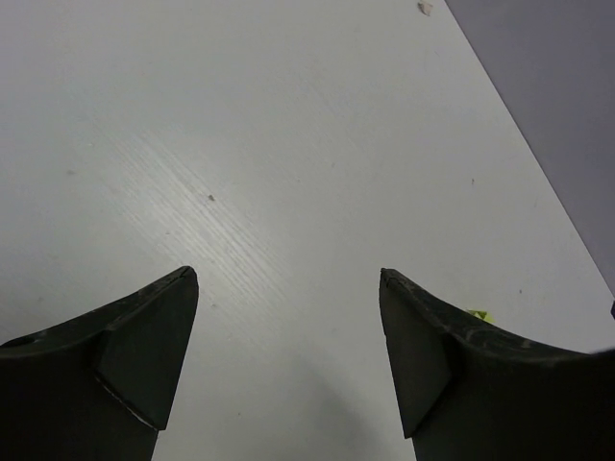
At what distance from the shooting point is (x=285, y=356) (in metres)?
0.40

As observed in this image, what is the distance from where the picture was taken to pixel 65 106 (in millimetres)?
314

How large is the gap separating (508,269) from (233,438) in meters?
0.49

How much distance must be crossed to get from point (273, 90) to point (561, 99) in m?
0.47

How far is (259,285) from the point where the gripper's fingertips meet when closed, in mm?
244

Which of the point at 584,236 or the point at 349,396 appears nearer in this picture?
the point at 349,396

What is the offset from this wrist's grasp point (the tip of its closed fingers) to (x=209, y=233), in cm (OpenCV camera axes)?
(-8.2, -1.7, 21.7)

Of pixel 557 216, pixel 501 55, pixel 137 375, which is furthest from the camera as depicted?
pixel 557 216

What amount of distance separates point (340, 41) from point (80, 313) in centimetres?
41.3

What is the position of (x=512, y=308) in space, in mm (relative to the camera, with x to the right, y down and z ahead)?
(340, 119, 599)

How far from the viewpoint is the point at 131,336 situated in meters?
0.09

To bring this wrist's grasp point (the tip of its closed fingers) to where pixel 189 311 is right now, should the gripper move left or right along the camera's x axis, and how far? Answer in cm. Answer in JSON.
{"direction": "left", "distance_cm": 3.6}

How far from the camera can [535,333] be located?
0.63 m

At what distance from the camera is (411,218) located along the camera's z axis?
1.651 feet

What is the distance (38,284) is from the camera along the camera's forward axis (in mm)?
295

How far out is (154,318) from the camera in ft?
0.35

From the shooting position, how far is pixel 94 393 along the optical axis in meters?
0.08

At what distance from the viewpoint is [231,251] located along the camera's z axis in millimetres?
376

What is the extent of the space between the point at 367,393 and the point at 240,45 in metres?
0.42

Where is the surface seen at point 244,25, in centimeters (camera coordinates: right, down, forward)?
(-6.0, -22.4, 40.2)

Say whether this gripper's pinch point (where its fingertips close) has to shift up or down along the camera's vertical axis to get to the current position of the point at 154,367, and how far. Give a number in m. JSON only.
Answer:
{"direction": "down", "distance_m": 0.021}

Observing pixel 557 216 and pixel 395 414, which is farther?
pixel 557 216

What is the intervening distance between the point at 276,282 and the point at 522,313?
17.76 inches

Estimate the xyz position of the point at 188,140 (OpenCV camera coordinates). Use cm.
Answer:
(-10.8, -9.0, 36.3)

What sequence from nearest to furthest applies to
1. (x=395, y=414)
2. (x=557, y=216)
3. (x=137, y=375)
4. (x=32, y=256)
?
1. (x=137, y=375)
2. (x=32, y=256)
3. (x=395, y=414)
4. (x=557, y=216)

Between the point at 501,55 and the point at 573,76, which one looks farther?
the point at 501,55

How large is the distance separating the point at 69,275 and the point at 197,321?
11.5cm
